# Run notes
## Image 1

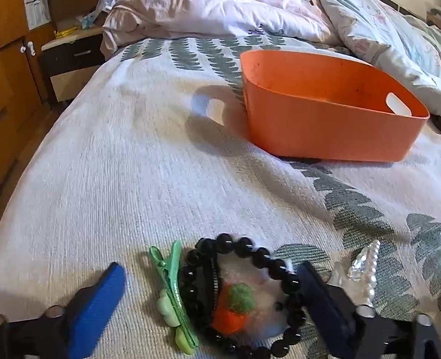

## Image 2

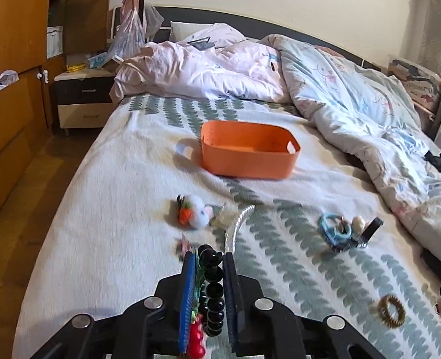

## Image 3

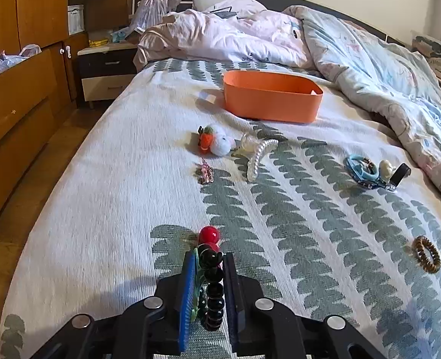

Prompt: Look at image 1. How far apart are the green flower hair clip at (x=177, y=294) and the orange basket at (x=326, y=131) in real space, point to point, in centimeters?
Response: 16.1 centimetres

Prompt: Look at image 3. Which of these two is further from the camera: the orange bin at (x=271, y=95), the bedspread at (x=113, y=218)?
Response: The orange bin

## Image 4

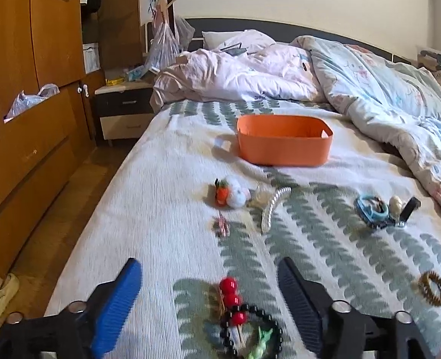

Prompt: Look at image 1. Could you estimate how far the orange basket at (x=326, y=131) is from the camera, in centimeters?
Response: 17.5 centimetres

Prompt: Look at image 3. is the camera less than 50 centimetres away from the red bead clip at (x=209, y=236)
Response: Yes

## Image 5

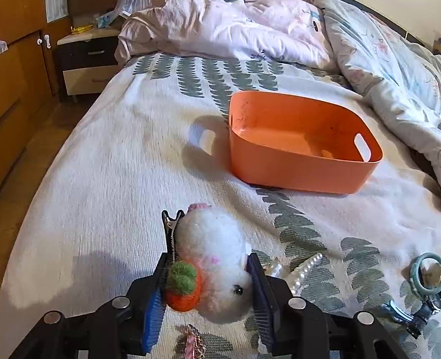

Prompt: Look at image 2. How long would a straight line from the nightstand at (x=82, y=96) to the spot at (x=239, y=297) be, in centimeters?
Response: 149.9 centimetres

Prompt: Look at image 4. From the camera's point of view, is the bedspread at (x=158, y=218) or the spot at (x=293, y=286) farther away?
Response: The bedspread at (x=158, y=218)

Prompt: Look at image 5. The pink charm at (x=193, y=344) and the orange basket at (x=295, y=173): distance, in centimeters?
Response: 19.8 centimetres

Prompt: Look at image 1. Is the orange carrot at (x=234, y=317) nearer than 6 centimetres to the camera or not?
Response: No

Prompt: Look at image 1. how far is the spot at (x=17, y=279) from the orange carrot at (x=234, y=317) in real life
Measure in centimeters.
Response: 15.0 centimetres

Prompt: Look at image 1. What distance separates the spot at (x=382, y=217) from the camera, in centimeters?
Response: 14.7 centimetres

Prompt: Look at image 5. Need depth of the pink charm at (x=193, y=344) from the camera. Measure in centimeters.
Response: 14.3 centimetres

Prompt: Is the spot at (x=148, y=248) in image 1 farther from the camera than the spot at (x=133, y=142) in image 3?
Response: No

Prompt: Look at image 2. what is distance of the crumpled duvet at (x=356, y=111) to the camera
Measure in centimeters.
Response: 109.1 centimetres

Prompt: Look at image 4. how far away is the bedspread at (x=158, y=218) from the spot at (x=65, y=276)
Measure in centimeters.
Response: 15.8 centimetres

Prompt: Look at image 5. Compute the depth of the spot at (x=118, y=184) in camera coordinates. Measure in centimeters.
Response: 24.4 centimetres

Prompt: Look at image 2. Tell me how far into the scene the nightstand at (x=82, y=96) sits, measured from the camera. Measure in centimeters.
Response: 118.9 centimetres

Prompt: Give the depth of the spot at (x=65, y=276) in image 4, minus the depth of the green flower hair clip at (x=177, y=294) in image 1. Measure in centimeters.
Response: 14.1 centimetres

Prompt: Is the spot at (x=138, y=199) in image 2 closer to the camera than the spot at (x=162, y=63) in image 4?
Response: Yes

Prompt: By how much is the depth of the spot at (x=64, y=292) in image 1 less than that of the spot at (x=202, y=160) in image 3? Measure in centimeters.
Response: 20.6 centimetres

